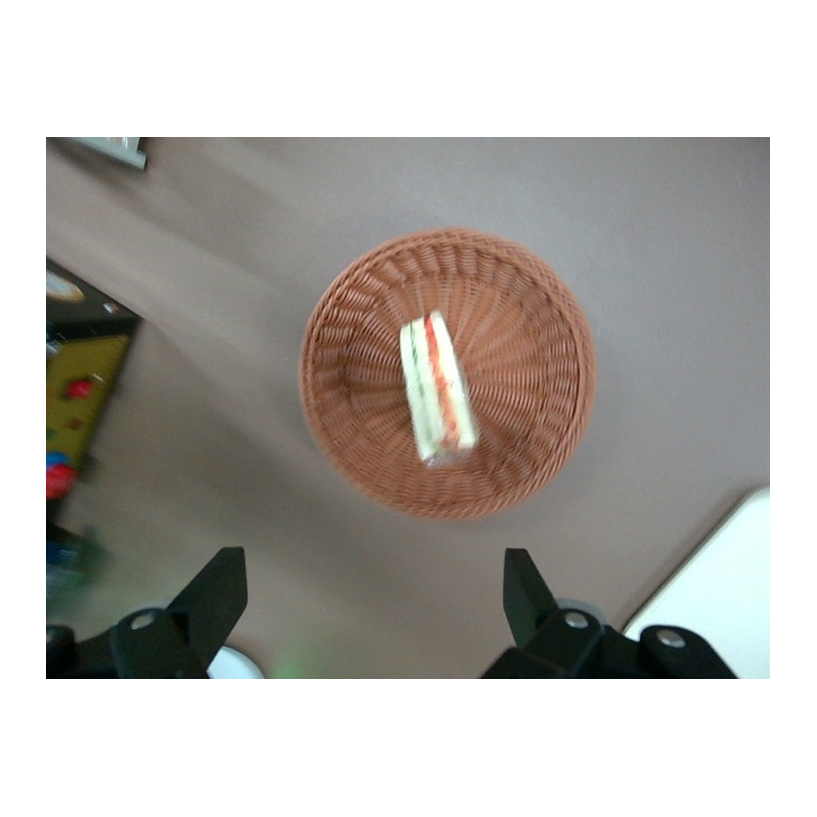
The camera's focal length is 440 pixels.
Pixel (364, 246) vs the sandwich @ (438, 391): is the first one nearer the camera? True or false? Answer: false
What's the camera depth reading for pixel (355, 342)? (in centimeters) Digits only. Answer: 48.1
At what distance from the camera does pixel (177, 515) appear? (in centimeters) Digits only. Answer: 57.9
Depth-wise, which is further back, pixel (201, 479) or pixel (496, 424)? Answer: pixel (201, 479)
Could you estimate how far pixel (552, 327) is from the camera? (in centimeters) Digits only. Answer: 43.1
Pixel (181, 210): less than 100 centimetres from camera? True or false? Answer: true
